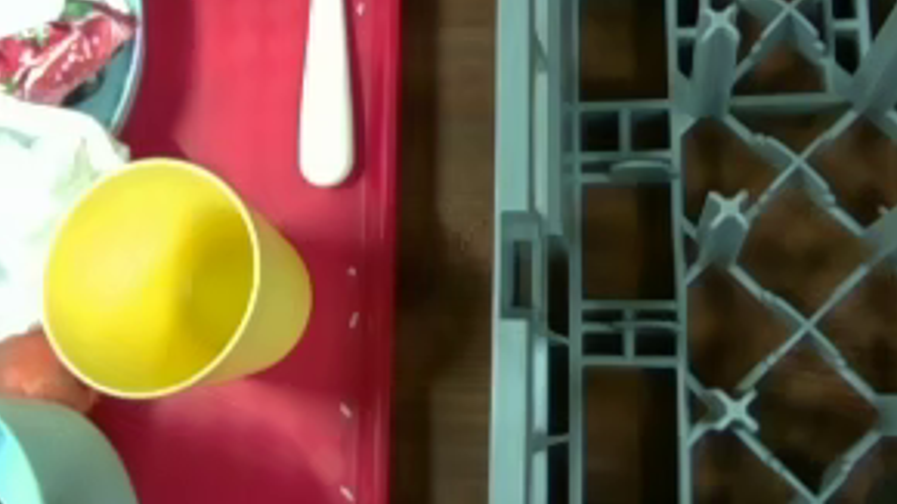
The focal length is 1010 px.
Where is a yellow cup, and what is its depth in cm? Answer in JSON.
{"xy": [180, 295], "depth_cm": 38.3}
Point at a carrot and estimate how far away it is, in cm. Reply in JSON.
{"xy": [13, 369], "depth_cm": 37.4}
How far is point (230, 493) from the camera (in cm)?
37.7
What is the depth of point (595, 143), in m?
0.363
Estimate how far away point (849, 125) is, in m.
0.343
